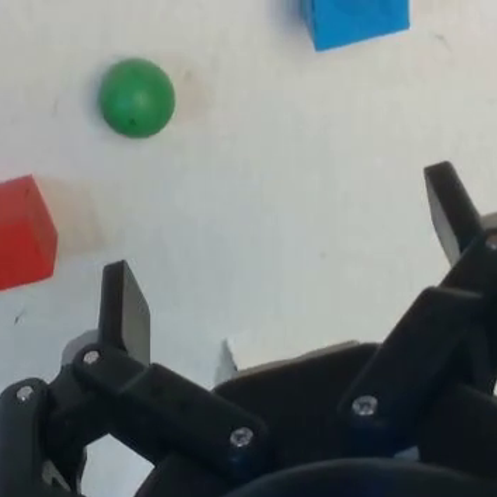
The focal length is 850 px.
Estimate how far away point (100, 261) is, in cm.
60.2
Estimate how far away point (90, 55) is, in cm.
50.0
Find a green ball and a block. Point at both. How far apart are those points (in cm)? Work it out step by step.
Green ball: pixel (135, 90), depth ≈ 47.7 cm
Block: pixel (4, 232), depth ≈ 52.1 cm
Difference in the image plane ≈ 10.9 cm
Depth difference = 52.1 - 47.7 = 4.4 cm
Total distance = √(difference in the image plane² + depth difference²) = √(10.9² + 4.4²) = 11.8 cm
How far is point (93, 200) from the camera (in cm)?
56.7
